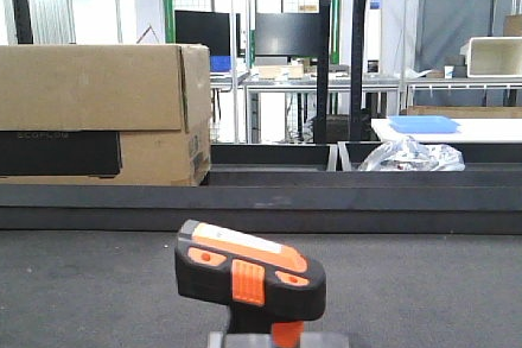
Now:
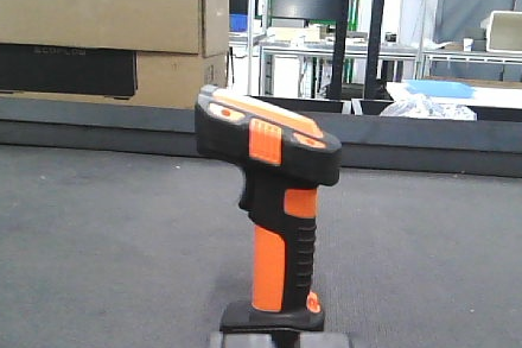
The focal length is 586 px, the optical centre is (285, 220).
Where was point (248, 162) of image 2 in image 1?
[231, 303]
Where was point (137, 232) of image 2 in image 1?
[126, 334]
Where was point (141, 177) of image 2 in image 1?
[130, 262]
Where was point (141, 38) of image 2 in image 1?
[124, 118]
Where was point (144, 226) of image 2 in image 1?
[133, 326]
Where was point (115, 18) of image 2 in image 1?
[96, 101]
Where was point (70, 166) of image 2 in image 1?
[57, 254]
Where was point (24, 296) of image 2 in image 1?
out of view
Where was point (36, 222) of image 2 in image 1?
[23, 330]
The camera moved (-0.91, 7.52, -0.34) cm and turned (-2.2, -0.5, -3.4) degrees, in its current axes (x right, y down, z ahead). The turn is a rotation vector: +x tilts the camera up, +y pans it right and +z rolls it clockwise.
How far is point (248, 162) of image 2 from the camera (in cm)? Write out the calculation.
In image 1: (231, 303)
Lens distortion: small
Without the rotation = (231, 303) rotated by (2.2, 0.5, 3.4) degrees = (232, 277)
Shift in y = 277 - 162 = 115 px
Pixels from centre = 277 - 220 = 57 px
Depth = (focal length × move down - pixels from centre × move ahead) / shift = (586 × 7.52 - 57 × (-0.34)) / 115 = (4406.72 - (-19.38)) / 115 = 4426.1 / 115 = 38.5 cm
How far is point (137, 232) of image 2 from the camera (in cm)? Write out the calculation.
In image 1: (126, 334)
Lens distortion: small
Without the rotation = (126, 334) rotated by (2.2, 0.5, 3.4) degrees = (127, 301)
Shift in y = 301 - 232 = 69 px
Pixels from centre = 301 - 220 = 81 px
Depth = (focal length × move down - pixels from centre × move ahead) / shift = (586 × 7.52 - 81 × (-0.34)) / 69 = (4406.72 - (-27.54)) / 69 = 4434.26 / 69 = 64.3 cm
